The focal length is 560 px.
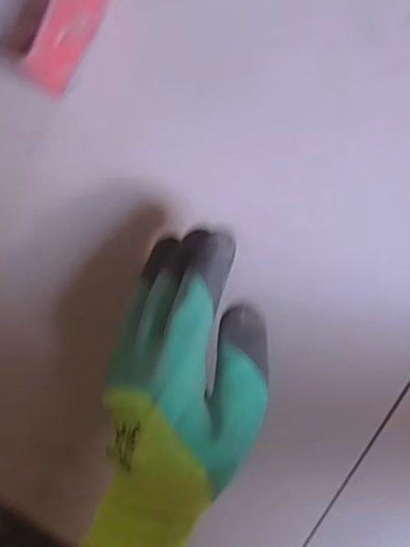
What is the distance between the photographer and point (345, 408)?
1.253 ft

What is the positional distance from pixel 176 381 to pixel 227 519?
16.0 centimetres

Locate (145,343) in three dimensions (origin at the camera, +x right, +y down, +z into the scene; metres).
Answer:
(-0.031, 0.039, 0.305)

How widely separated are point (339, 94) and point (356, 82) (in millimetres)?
13

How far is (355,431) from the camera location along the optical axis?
14.82 inches

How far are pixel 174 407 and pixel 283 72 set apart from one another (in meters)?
0.241

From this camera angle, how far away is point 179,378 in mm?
290

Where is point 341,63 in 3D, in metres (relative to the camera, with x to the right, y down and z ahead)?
(0.092, -0.136, 0.388)

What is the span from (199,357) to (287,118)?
0.186 meters

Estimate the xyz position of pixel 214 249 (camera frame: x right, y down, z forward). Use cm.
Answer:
(0.6, -1.2, 32.1)

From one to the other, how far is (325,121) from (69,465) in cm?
30.2

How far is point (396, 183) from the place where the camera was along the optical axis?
0.374 metres

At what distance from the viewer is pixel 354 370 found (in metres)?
0.382

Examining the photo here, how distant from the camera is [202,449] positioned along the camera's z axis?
0.934ft

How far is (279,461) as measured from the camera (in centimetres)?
38.9

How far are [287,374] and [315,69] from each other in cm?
20.8

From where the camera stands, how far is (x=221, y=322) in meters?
0.310

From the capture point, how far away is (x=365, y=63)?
15.08 inches
